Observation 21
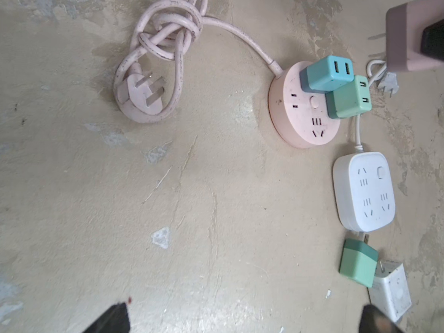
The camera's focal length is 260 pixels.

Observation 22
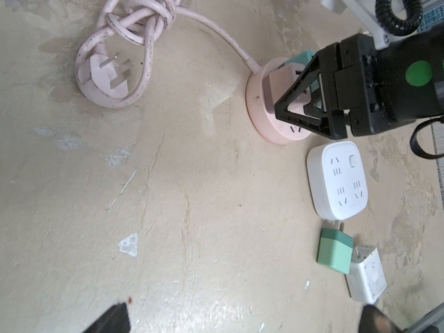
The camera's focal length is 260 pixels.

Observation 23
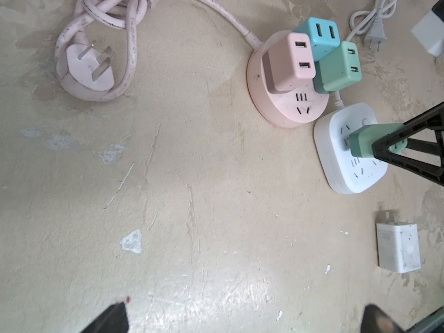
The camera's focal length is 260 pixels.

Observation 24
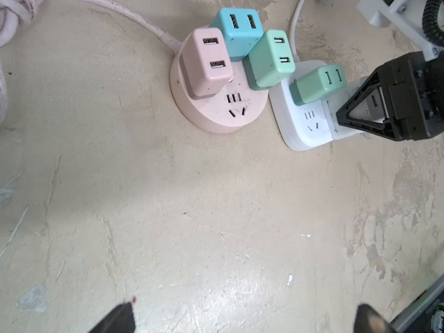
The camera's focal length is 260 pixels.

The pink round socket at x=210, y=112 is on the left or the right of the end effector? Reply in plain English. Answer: Left, no doubt.
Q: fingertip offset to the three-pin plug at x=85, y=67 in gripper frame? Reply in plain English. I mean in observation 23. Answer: The fingertips need to go 11.2 cm to the left, 5.2 cm up and 12.7 cm forward.
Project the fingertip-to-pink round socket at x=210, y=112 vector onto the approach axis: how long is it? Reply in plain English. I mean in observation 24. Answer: 16.6 cm more.
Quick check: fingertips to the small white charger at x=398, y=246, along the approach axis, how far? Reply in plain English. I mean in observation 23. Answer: Roughly 17.9 cm ahead of the tips.
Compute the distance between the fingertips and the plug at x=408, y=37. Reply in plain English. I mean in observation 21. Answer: 17.4 cm from the fingertips.
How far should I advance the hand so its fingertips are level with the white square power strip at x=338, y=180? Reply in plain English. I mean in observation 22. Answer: Close to 22.8 cm.
